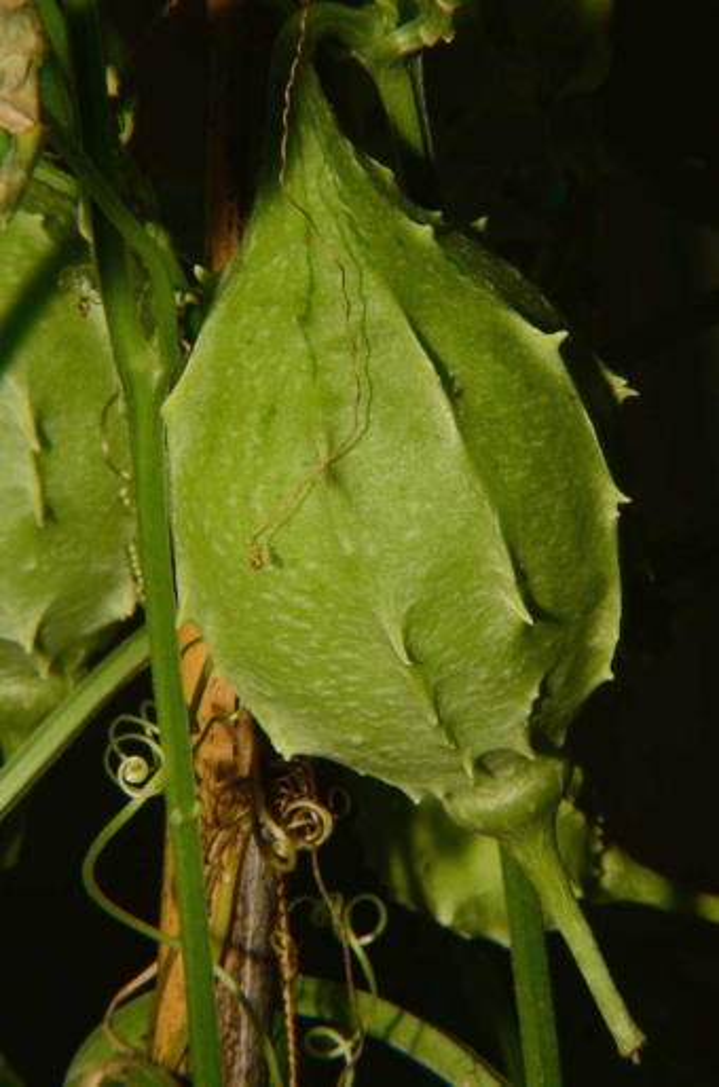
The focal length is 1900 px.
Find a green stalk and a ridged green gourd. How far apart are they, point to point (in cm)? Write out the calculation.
Green stalk: pixel (574, 927), depth ≈ 16.1 cm
Ridged green gourd: pixel (394, 504), depth ≈ 14.2 cm
Difference across the image ≈ 3.9 cm
Depth difference = 16.1 − 14.2 = 1.9 cm
Total distance = √(difference across the image² + depth difference²) = √(3.9² + 1.9²) = 4.3 cm
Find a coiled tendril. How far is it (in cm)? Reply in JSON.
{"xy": [134, 760], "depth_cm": 17.2}
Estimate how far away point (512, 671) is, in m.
0.149
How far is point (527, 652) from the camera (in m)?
0.149
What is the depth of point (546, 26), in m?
0.189
